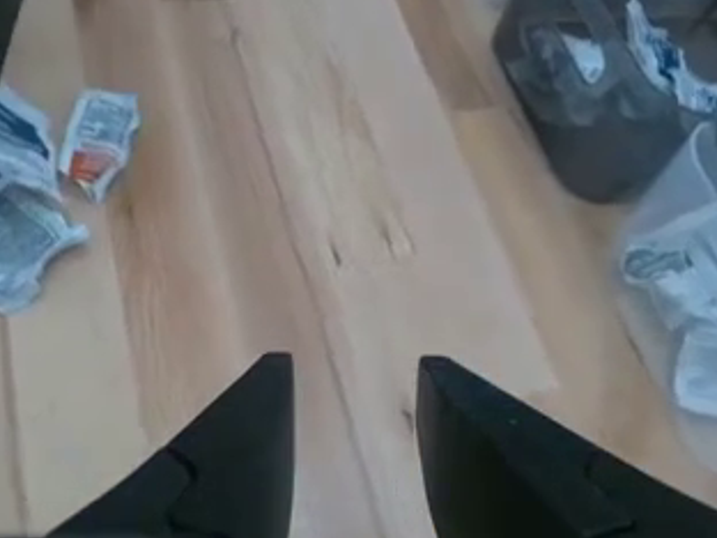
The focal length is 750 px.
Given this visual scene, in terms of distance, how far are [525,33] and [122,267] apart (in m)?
0.235

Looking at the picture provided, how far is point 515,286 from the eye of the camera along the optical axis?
1.146 feet

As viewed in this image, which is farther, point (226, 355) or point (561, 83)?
point (561, 83)

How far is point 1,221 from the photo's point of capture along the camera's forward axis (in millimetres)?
283

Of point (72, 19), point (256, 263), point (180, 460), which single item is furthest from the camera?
point (72, 19)

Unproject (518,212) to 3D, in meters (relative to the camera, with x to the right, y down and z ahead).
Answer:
(0.076, -0.027, 0.371)

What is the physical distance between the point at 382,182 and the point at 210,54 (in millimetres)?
106

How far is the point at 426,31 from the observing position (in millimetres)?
413

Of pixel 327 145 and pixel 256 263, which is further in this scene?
pixel 327 145

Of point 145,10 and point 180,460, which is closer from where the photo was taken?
point 180,460

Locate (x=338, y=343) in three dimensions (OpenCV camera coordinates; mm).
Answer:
(-9, 31, 309)

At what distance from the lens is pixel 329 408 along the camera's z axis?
29.5 centimetres

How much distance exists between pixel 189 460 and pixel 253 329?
0.760 ft

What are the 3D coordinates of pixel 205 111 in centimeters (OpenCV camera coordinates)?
(-7.2, -7.4, 34.4)

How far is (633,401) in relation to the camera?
0.338m

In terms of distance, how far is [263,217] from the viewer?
32.7cm

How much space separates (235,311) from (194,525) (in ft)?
0.804

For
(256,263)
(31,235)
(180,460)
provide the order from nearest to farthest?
(180,460), (31,235), (256,263)

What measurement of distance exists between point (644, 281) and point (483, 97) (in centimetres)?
12.4

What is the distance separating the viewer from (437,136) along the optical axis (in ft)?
1.241

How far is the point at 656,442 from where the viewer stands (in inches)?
13.06

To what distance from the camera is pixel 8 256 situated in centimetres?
27.7

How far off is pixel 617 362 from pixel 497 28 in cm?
18.9
